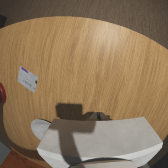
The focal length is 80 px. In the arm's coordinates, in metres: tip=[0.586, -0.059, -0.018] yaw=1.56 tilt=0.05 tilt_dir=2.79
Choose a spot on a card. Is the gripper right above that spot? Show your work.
Card: at (27, 79)
Spot straight below the gripper: (96, 100)
Gap right in the image ≈ -0.207 m
Gap up in the image ≈ 0.059 m
Image right, in the arm's axes = (cos(yaw), sin(yaw)) = (cos(1.56), sin(1.56)) = (0.011, 1.000)
Image up, in the arm's axes = (-sin(yaw), cos(yaw)) = (-1.000, 0.011)
Move = gap right · image right + gap up · image up = -0.207 · (0.011, 1.000) + 0.059 · (-1.000, 0.011) = (-0.061, -0.206) m
Goal = tip + move = (0.586, -0.059) + (-0.061, -0.206) = (0.525, -0.265) m
Length of the move = √((-0.061)² + (-0.206)²) = 0.215 m
Lined up (within 0.02 m)? 0.215 ≥ 0.02, so no
